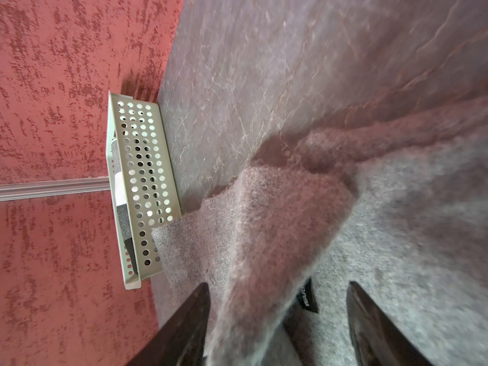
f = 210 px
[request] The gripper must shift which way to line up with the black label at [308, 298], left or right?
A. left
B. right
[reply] B.
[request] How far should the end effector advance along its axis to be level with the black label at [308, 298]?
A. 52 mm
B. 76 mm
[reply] A.
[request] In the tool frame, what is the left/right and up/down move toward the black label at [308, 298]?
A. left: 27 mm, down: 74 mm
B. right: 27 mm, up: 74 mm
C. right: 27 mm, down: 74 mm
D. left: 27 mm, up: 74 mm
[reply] C.
